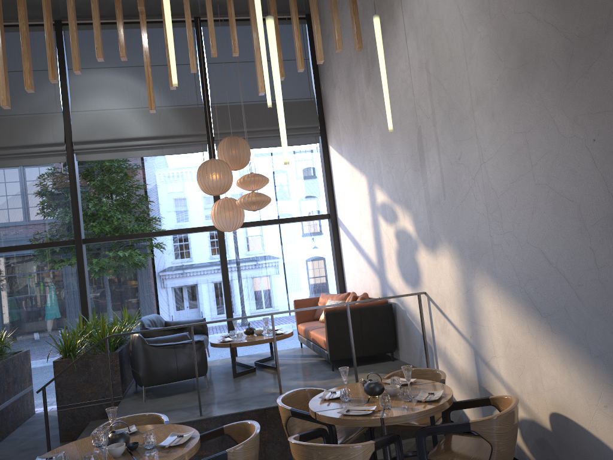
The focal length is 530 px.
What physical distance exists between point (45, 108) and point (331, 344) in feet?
18.0

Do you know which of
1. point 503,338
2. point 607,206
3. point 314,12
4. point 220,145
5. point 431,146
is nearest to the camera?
point 607,206

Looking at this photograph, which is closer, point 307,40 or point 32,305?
point 32,305

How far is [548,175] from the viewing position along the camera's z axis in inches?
133

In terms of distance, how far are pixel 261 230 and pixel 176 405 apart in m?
3.62

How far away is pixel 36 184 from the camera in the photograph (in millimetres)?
7939

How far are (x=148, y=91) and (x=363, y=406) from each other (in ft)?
12.3

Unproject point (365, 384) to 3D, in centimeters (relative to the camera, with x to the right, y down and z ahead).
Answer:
(46, 120, 412)

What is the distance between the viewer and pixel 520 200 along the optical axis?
3692 millimetres

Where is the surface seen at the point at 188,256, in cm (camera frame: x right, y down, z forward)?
(-183, 42, 827)

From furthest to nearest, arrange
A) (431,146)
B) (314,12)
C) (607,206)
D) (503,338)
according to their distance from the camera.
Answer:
(314,12) > (431,146) > (503,338) > (607,206)

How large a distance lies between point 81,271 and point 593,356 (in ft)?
22.3

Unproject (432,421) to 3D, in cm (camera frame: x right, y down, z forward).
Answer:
(99, 150, 417)

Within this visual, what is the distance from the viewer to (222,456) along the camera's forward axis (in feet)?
11.0

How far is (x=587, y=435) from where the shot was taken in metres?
3.27

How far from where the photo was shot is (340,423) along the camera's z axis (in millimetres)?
3635

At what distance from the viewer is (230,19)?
566 centimetres

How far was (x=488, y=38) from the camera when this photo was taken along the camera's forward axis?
12.7 ft

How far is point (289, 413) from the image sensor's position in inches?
164

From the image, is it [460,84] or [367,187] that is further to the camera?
[367,187]

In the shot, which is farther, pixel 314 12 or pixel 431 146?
pixel 314 12

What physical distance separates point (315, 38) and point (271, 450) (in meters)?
4.28

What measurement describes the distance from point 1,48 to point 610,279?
5.57 metres
